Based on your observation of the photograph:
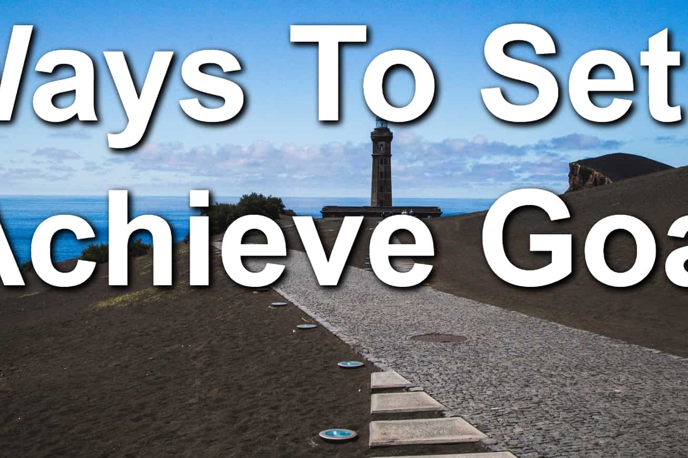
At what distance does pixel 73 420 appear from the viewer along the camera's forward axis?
7.92 metres

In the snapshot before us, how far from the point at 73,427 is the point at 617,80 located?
6779mm

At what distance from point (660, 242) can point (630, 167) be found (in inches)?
1303

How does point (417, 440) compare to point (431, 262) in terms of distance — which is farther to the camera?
point (431, 262)

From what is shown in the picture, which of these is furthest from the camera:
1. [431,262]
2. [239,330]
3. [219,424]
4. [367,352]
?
[431,262]

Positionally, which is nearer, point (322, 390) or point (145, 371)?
point (322, 390)

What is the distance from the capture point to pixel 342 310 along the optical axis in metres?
12.8

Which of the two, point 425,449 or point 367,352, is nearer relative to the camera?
point 425,449

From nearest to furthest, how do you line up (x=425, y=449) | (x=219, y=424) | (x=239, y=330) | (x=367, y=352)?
(x=425, y=449)
(x=219, y=424)
(x=367, y=352)
(x=239, y=330)

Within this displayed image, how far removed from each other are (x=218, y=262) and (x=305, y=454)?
15.5m

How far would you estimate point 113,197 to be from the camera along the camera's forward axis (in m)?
8.17

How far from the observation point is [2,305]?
2220 cm

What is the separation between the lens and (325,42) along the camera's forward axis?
24.5ft

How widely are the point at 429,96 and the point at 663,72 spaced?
2.54 meters

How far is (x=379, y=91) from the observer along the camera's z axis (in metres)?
7.40

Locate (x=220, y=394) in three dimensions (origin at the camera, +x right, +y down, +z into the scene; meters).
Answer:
(-1.40, 1.87, 8.08)

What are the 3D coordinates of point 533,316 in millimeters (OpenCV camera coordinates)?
(3680, 1681, 13086)

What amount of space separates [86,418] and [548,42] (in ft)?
21.6

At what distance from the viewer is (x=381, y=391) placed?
24.8ft

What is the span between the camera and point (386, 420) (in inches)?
259

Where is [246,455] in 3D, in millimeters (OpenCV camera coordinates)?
(-819, 1940, 6115)

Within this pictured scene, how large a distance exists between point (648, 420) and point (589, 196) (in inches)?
1178

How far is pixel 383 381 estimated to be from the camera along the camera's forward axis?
7.81 meters
